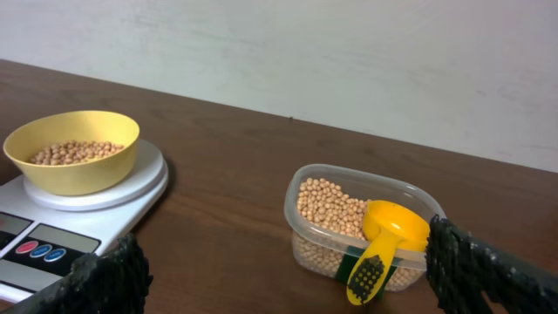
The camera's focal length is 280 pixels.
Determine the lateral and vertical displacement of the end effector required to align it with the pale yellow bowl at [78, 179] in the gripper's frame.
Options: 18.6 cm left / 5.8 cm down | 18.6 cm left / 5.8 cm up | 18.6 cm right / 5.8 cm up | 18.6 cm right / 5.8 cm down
18.6 cm left / 5.8 cm down
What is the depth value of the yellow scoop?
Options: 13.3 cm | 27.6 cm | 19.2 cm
27.6 cm
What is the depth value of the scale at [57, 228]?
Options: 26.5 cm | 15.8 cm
26.5 cm
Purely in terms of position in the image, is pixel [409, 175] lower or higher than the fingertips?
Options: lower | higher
higher
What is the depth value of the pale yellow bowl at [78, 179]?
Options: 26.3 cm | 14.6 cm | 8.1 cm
26.3 cm
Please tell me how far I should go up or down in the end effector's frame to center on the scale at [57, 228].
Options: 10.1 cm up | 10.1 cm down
10.1 cm down
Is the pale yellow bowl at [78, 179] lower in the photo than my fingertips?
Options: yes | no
no
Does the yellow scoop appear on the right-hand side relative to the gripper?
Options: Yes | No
Yes
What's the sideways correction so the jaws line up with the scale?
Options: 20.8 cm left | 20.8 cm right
20.8 cm left
